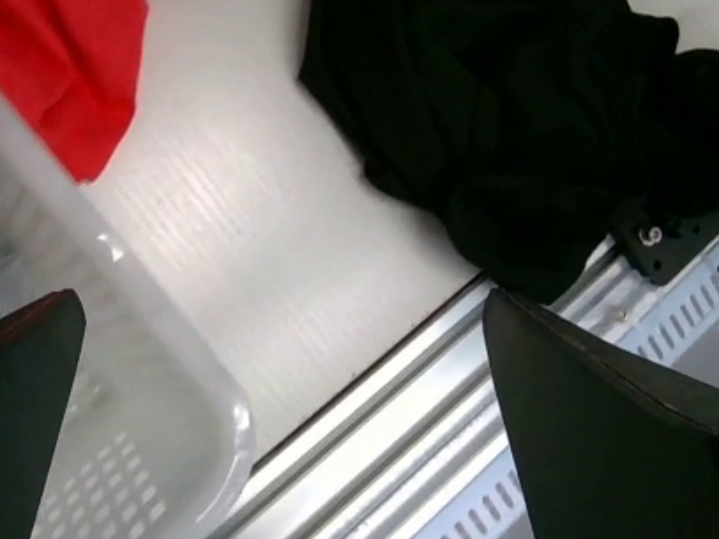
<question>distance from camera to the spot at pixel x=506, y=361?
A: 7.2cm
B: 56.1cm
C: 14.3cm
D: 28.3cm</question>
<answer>C</answer>
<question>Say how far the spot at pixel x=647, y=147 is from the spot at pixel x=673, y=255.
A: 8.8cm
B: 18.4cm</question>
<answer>A</answer>
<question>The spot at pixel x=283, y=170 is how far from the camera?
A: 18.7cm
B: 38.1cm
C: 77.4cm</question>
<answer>B</answer>
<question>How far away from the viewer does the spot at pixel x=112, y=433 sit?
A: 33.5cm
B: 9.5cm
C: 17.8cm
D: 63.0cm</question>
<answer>A</answer>
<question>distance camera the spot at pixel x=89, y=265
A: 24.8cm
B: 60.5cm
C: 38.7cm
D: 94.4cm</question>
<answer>A</answer>
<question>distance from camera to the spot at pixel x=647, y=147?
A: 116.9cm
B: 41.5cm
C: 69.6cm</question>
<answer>B</answer>
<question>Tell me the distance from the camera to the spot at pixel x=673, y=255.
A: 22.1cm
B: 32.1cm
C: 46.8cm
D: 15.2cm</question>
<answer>C</answer>
